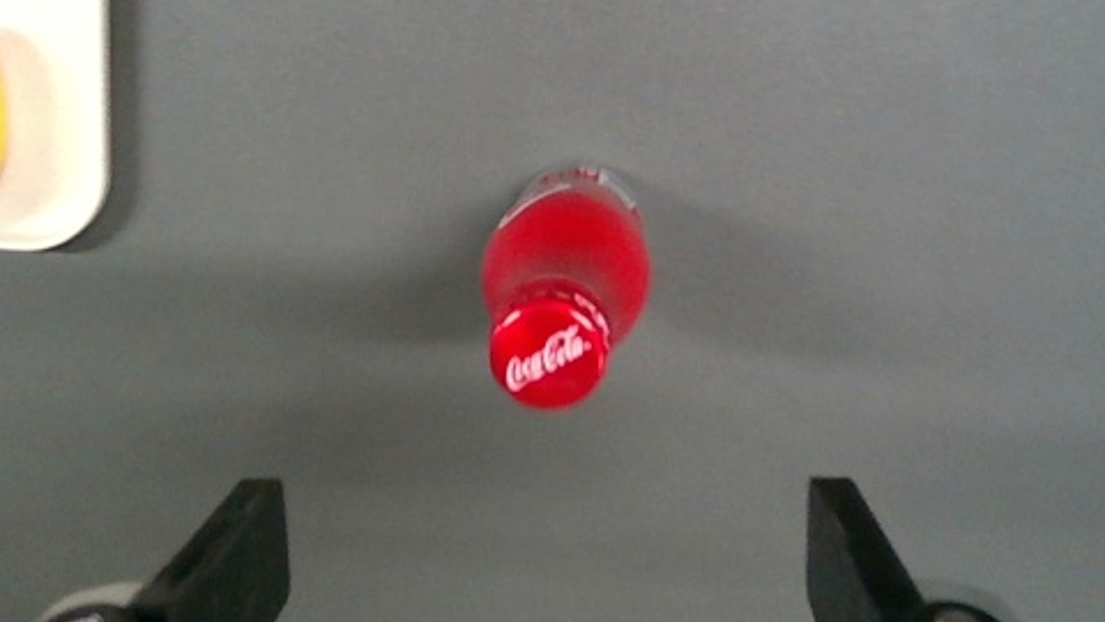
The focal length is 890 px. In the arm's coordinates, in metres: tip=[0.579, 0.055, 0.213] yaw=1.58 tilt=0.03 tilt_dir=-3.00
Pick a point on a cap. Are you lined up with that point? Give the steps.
Cap: pixel (549, 344)
Spot straight below the gripper: (551, 406)
Error right in the image ≈ -0.001 m
Error up in the image ≈ 0.015 m
Image right, in the arm's axes = (cos(yaw), sin(yaw)) = (cos(1.58), sin(1.58)) = (-0.009, 1.000)
Image up, in the arm's axes = (-sin(yaw), cos(yaw)) = (-1.000, -0.009)
Move = error right × image right + error up × image up = -0.001 × (-0.009, 1.000) + 0.015 × (-1.000, -0.009) = (-0.015, -0.001) m
New position = tip + move = (0.579, 0.055) + (-0.015, -0.001) = (0.564, 0.054) m
Distance to move = √((-0.015)² + (-0.001)²) = 0.015 m
Lined up (within 0.02 m)? 0.015 < 0.02, so yes
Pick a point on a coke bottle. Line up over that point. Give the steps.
Coke bottle: pixel (569, 305)
Spot straight below the gripper: (551, 406)
Error right in the image ≈ 0.004 m
Error up in the image ≈ 0.023 m
Image right, in the arm's axes = (cos(yaw), sin(yaw)) = (cos(1.58), sin(1.58)) = (-0.009, 1.000)
Image up, in the arm's axes = (-sin(yaw), cos(yaw)) = (-1.000, -0.009)
Move = error right × image right + error up × image up = 0.004 × (-0.009, 1.000) + 0.023 × (-1.000, -0.009) = (-0.023, 0.004) m
New position = tip + move = (0.579, 0.055) + (-0.023, 0.004) = (0.556, 0.059) m
Distance to move = √((-0.023)² + 0.004²) = 0.023 m
Lined up to begin with (within 0.02 m)? 0.023 ≥ 0.02, so no
